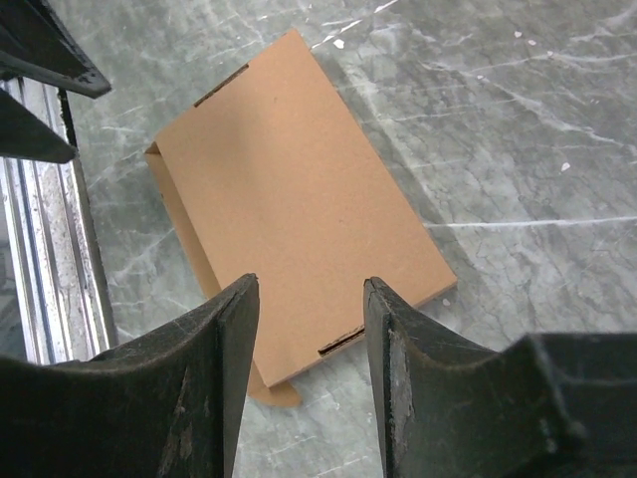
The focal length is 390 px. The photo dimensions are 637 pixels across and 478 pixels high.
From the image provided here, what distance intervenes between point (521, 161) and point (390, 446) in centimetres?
20.5

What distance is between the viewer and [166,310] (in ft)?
1.001

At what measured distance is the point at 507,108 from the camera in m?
0.248

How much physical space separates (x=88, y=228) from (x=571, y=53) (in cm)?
39.2

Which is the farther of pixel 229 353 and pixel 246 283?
pixel 246 283

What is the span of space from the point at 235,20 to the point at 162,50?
74 mm

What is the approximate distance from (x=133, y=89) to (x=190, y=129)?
0.115 metres

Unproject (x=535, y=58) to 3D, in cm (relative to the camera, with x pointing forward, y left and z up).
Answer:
(24.6, -13.4, 11.3)

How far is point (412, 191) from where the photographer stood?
259mm

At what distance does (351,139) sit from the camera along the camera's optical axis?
0.793 ft

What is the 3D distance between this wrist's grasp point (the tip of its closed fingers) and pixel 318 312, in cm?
8.8

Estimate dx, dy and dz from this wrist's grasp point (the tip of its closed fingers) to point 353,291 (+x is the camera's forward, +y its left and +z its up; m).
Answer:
(0.079, -0.019, -0.015)

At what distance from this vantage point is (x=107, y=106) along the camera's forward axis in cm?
35.7

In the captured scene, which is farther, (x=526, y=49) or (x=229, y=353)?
(x=526, y=49)

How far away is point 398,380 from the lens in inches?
3.19

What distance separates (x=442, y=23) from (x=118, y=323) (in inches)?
13.22

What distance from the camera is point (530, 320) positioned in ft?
0.745

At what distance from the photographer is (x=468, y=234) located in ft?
0.802

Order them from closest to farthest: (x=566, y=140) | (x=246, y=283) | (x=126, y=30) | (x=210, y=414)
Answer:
1. (x=210, y=414)
2. (x=246, y=283)
3. (x=566, y=140)
4. (x=126, y=30)

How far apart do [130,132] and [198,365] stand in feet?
1.049

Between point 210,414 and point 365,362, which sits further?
point 365,362

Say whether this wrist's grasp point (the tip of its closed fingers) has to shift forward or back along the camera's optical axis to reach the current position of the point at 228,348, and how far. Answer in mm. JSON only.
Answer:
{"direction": "back", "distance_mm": 42}

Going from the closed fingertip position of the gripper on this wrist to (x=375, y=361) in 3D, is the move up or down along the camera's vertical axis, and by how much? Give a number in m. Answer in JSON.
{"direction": "down", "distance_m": 0.021}

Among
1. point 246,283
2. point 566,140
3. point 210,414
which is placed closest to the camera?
point 210,414

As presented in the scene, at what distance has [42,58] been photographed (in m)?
0.197

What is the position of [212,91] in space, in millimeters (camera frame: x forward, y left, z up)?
(281, 82, 104)

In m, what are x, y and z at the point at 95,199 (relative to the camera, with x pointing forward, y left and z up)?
(0.345, 0.205, 0.032)
